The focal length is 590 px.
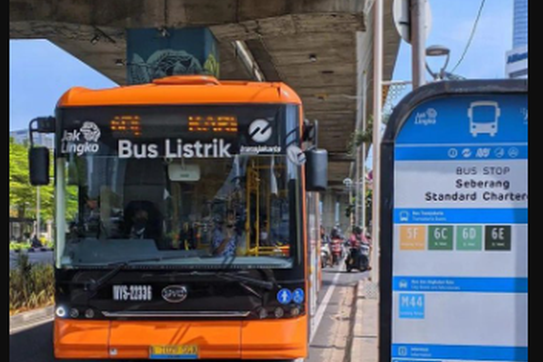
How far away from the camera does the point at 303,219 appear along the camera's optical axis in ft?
20.3

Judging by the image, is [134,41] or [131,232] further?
[134,41]

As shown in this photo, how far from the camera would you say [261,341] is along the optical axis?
5893 mm

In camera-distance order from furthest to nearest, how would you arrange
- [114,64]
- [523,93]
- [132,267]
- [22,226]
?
[22,226], [114,64], [132,267], [523,93]

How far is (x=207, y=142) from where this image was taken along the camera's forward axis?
6.16 m

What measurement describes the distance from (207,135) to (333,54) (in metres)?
11.5

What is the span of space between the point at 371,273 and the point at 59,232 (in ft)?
30.1

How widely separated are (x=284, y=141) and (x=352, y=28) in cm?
785

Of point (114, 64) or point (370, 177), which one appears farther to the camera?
point (370, 177)

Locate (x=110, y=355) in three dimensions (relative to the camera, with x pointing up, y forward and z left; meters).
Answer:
(-1.76, 5.94, 1.63)

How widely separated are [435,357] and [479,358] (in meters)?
0.21

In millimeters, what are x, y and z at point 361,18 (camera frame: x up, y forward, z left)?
(3439, 12463, -1901)

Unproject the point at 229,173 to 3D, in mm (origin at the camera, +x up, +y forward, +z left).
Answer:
(81, 6167, 444)

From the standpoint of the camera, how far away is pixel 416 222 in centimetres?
290

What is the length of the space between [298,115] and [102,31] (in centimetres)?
923

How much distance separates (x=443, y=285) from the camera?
2.88m

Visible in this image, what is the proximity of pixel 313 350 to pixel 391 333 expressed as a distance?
19.4ft

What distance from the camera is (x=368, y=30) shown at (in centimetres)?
1868

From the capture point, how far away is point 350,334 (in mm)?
9520

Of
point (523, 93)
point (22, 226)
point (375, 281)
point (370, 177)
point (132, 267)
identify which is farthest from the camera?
point (22, 226)

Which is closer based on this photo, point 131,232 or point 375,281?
point 131,232

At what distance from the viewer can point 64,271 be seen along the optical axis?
6.02 m

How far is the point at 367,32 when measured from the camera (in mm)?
19074
